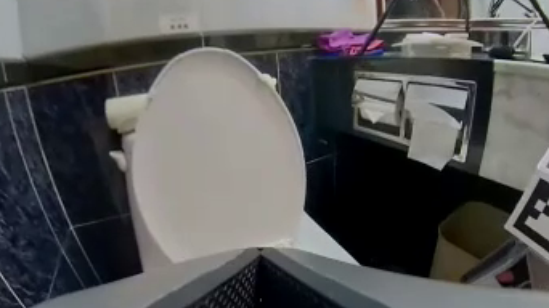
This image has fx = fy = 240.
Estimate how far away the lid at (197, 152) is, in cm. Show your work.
Physical span ≈ 34.1 cm
Edge pixels: (131, 164), (298, 136)
Span in pixels = √((298 - 131)² + (164 - 136)²) = 169 px
Distance from the camera = focal length · physical span / span in pixels = 240 · 34.1 / 169 = 48.4 cm
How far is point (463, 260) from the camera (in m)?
0.491
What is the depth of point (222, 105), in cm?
47.9
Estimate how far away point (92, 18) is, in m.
0.496
